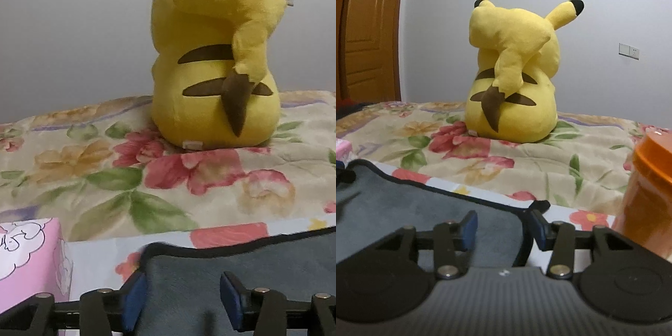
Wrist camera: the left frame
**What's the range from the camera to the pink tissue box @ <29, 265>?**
5.9 in

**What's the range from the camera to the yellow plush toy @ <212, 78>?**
15.9 in

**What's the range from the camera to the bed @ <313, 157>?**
17.0 in

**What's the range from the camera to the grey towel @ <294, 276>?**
7.5 in

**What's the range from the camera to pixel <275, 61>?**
55.6 in

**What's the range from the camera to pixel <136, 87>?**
54.4 in

